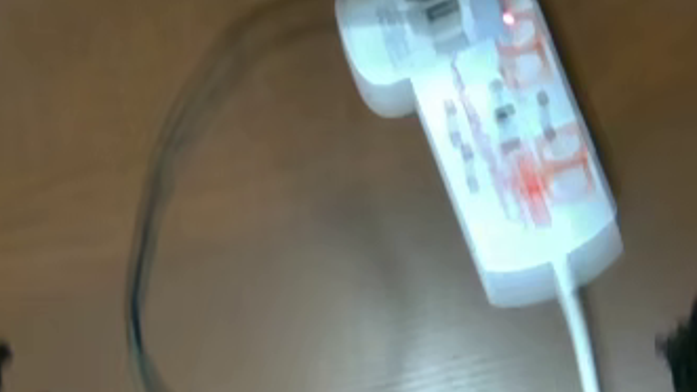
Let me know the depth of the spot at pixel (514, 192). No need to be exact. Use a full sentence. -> The spot at pixel (514, 192) has a depth from the camera of 313mm.
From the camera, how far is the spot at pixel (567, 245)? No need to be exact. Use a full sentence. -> Measured from the camera, the spot at pixel (567, 245) is 312mm away.
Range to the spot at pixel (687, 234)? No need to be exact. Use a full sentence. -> The picture puts the spot at pixel (687, 234) at a depth of 324mm.
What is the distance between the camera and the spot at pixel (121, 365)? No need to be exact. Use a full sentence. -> Relative to the camera, the spot at pixel (121, 365) sits at a depth of 433mm.
